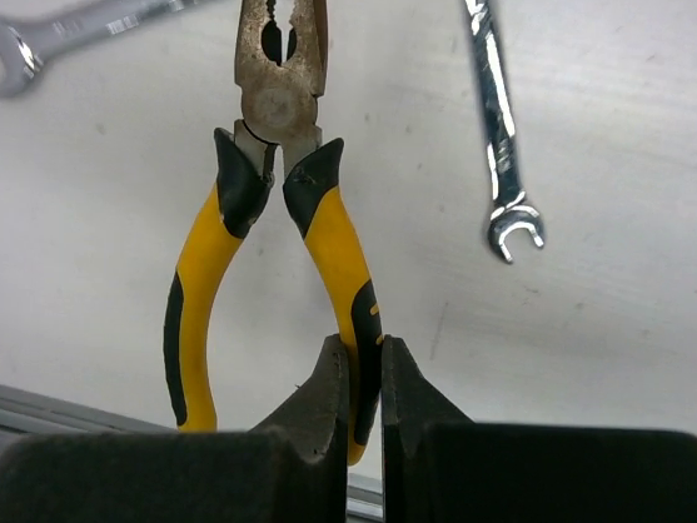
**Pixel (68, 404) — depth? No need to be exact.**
around 264 millimetres

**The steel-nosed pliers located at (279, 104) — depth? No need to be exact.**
around 106 millimetres

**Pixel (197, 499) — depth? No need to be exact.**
around 32 millimetres

